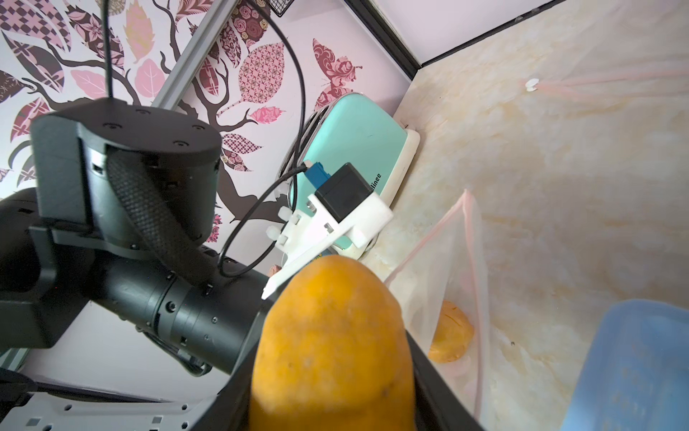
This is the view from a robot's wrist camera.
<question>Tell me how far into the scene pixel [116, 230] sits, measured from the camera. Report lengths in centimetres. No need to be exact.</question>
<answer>11</answer>
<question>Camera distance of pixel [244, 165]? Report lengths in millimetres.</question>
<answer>566</answer>
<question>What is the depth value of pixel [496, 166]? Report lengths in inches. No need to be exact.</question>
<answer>13</answer>
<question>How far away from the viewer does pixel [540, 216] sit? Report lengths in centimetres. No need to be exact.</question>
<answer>26</answer>
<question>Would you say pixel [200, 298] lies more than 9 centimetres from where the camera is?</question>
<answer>Yes.</answer>
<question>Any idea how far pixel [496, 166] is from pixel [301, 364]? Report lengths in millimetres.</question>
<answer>369</answer>
